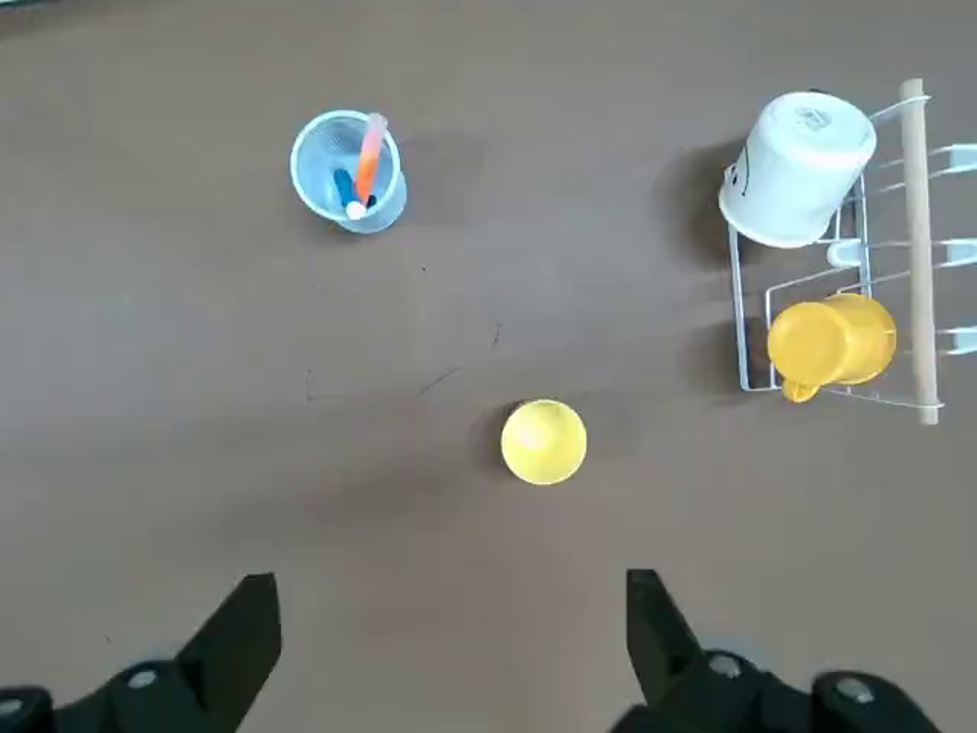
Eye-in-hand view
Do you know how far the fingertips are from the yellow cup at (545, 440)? 39.5 centimeters
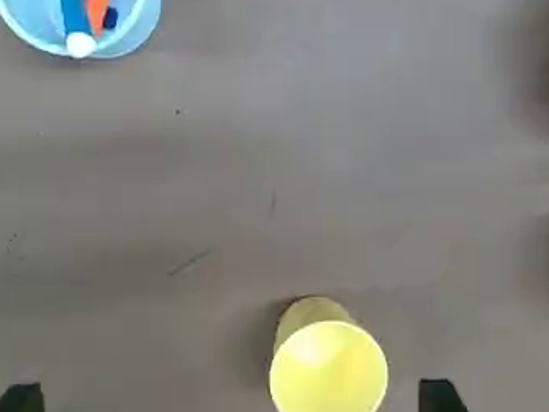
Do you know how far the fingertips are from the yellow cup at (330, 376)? 28.6 centimeters
